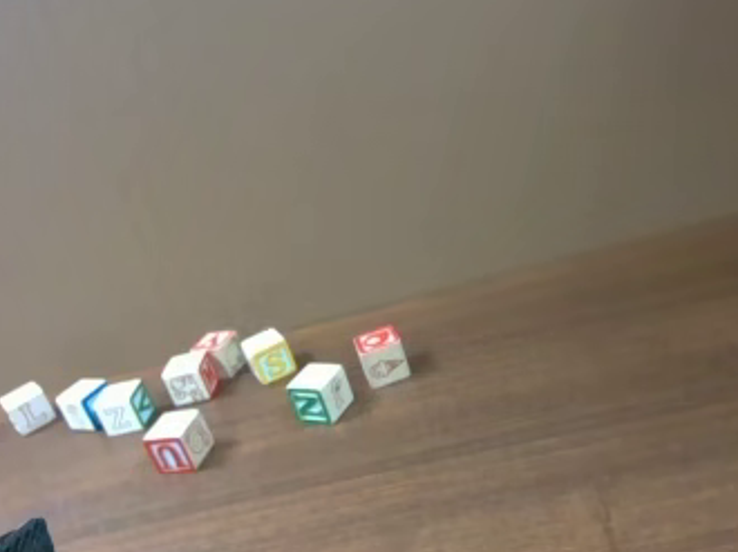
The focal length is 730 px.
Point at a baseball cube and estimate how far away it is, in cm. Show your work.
Pixel: (379, 345)
Edge pixels: (373, 329), (391, 382)
Size in the image = sqrt((391 - 373)**2 + (382 - 329)**2) = 56 px
True size ~ 3.9 cm
Depth = focal length * true size / size in the image = 730 * 3.9 / 56 = 50.8 cm
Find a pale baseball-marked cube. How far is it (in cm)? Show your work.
Pixel: (180, 436)
Edge pixels: (165, 414), (193, 470)
Size in the image = sqrt((193 - 165)**2 + (470 - 414)**2) = 63 px
True size ~ 4.2 cm
Depth = focal length * true size / size in the image = 730 * 4.2 / 63 = 48.7 cm
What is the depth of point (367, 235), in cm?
61.3
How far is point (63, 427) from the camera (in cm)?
58.5
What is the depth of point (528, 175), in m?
0.59
